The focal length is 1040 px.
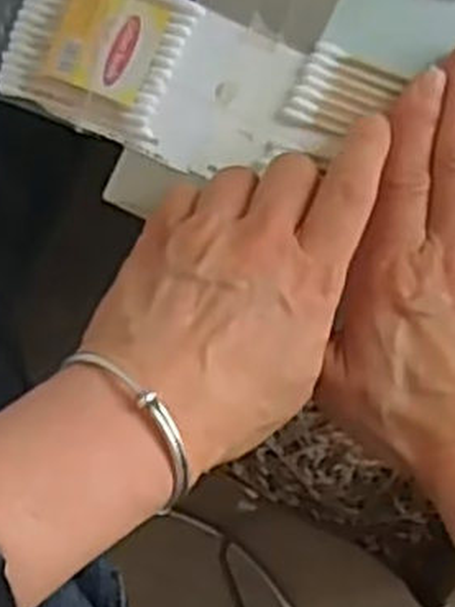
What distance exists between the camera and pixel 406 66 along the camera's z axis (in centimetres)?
42.4

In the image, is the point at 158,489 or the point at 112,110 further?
the point at 112,110

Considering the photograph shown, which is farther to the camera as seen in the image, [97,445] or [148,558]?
[148,558]

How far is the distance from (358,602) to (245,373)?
1.892 feet

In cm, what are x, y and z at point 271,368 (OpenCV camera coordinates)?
(1.5, 2.3, 36.4)

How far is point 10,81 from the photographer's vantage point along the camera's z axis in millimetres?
432

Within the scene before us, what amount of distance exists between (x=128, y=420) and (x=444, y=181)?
163 mm

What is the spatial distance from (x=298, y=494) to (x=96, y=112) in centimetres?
52.0

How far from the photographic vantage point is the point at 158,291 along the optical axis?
365 mm

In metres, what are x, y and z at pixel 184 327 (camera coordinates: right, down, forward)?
(-0.015, 0.008, 0.357)

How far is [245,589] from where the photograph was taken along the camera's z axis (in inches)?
35.23

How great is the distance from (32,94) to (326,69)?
4.73 inches

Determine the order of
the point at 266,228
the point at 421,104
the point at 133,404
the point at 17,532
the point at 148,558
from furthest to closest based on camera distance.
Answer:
the point at 148,558 > the point at 421,104 > the point at 266,228 > the point at 133,404 > the point at 17,532

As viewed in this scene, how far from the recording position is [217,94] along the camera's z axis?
42.1cm

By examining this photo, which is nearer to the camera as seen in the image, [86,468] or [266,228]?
[86,468]

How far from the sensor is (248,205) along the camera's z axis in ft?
1.265

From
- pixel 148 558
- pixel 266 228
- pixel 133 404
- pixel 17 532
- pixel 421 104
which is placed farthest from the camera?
pixel 148 558

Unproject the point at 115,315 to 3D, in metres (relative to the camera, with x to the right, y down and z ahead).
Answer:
(-0.039, 0.004, 0.364)

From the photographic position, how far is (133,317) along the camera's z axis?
0.360 m

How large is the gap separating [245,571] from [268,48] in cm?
57.6

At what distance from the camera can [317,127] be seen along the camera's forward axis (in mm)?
423

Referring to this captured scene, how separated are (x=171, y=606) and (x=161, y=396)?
58.6cm

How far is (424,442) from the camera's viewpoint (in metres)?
0.395
